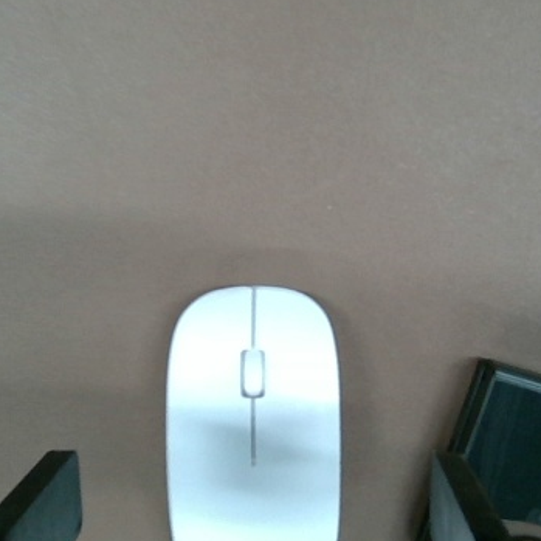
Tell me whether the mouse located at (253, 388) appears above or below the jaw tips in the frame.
above

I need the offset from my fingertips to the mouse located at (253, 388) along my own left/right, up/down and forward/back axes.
0.3 centimeters left, 2.4 centimeters up, 2.5 centimeters forward

